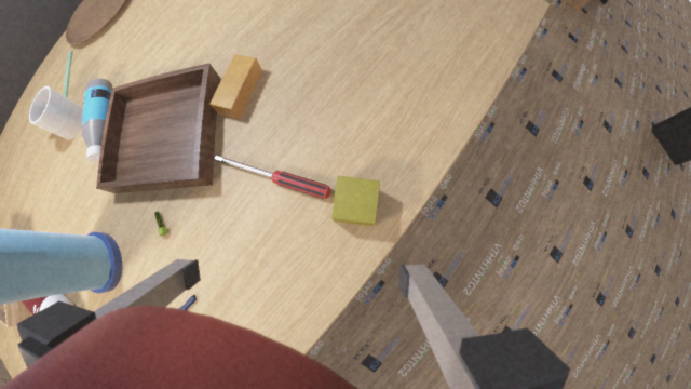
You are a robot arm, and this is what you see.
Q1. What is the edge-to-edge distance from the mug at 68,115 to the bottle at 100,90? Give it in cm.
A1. 3.5

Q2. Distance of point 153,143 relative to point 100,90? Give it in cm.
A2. 14.6

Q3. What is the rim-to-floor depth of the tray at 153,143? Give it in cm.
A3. 3.3

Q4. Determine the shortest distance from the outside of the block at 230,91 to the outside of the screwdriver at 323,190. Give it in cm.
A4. 5.4

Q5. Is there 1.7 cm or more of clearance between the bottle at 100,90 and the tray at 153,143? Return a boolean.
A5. false

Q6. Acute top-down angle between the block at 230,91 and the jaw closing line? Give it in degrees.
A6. 72

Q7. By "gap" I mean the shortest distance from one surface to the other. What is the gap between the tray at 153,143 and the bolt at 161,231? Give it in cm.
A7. 3.0

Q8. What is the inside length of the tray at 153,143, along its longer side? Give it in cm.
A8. 16.0

